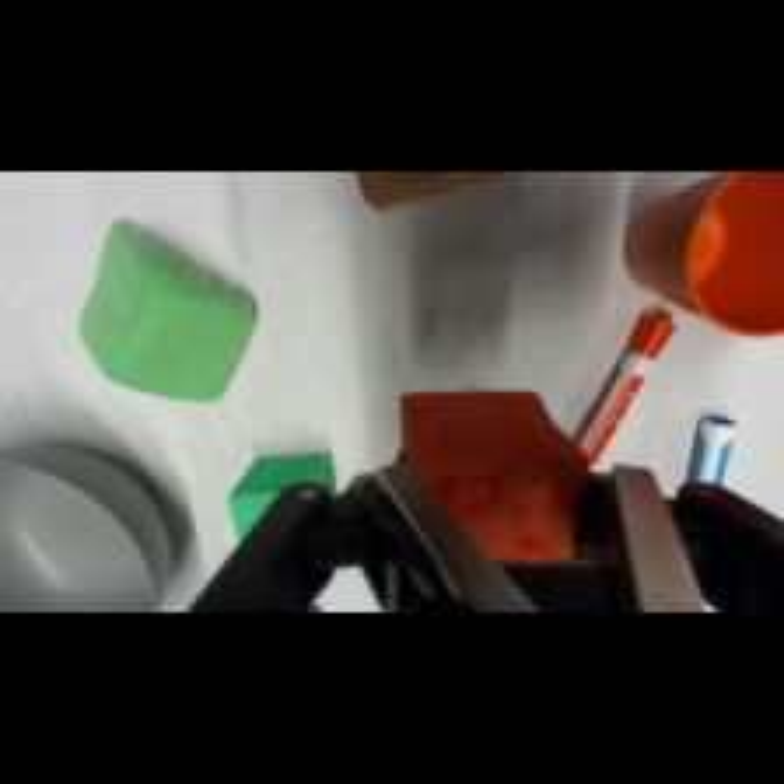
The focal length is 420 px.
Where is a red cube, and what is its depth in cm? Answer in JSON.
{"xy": [491, 470], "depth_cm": 12.0}
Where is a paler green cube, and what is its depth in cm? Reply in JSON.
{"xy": [166, 334], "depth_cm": 24.3}
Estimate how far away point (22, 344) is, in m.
0.292
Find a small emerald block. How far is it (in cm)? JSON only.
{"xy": [281, 474], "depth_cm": 28.7}
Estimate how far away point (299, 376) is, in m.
0.291
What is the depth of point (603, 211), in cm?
25.2
